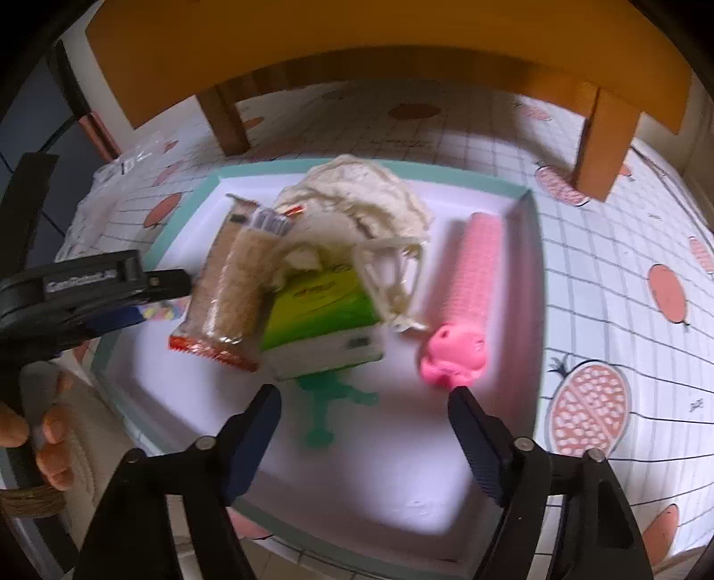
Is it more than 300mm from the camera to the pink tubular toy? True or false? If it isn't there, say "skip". false
